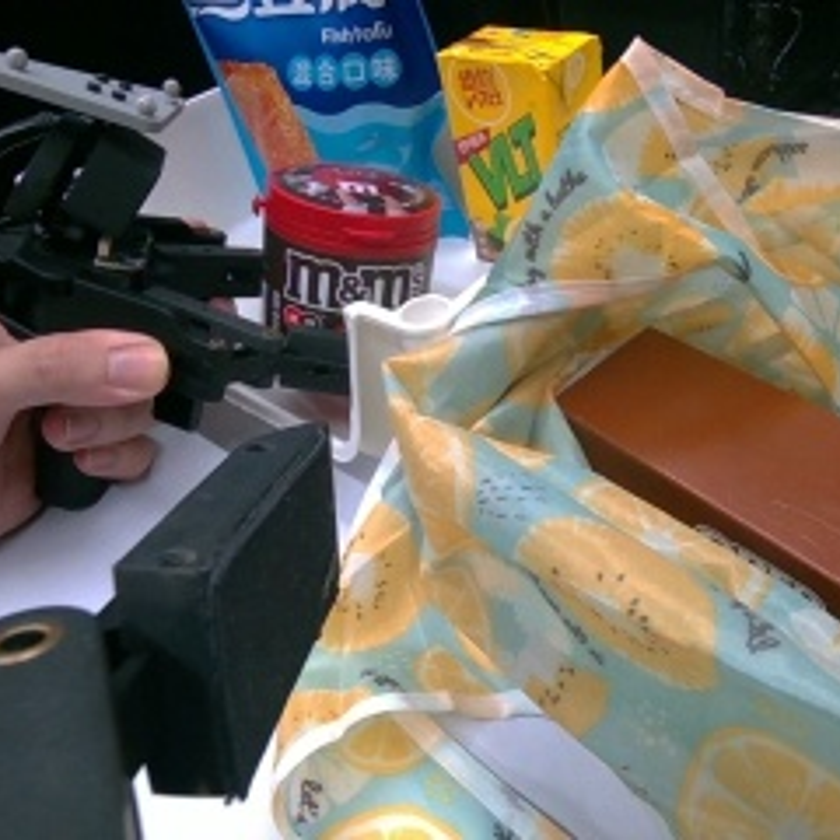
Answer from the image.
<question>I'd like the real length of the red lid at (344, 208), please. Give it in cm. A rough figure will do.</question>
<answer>6</answer>
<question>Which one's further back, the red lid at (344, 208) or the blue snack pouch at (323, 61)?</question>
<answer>blue snack pouch</answer>
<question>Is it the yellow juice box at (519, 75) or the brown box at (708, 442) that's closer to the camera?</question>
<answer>brown box</answer>
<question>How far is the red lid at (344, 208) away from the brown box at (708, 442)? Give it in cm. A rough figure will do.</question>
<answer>15</answer>
